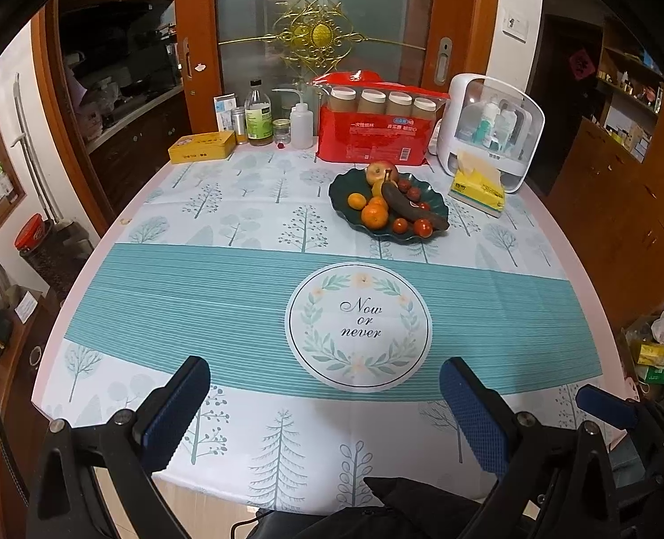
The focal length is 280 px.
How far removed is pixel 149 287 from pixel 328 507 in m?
0.409

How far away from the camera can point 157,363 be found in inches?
11.76

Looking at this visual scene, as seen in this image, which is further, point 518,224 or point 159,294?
point 518,224

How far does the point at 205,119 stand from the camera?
73.1cm

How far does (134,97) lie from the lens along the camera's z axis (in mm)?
1167

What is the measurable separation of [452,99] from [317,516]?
828 millimetres

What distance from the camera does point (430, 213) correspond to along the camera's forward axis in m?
0.462

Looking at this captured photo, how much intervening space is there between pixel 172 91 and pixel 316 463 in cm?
237.0

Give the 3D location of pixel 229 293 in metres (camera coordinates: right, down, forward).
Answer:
(-0.150, 0.035, 0.383)

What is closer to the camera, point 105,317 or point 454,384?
point 454,384

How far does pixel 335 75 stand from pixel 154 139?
157.0cm

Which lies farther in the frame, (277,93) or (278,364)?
(277,93)

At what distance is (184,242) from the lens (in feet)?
1.466

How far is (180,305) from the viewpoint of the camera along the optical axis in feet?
1.188

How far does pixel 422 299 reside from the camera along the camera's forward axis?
398mm

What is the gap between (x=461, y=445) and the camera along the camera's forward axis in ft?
0.838

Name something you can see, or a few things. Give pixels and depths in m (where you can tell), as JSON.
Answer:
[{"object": "yellow tissue pack", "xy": [477, 189], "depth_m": 0.545}, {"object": "dark overripe banana", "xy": [413, 209], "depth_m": 0.462}, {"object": "dark green fruit plate", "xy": [341, 192], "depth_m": 0.542}, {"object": "yellow tin", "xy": [202, 147], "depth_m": 0.632}, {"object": "apple", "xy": [380, 172]}]

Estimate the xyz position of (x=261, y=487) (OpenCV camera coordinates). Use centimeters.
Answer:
(-7.4, 23.4, 21.7)
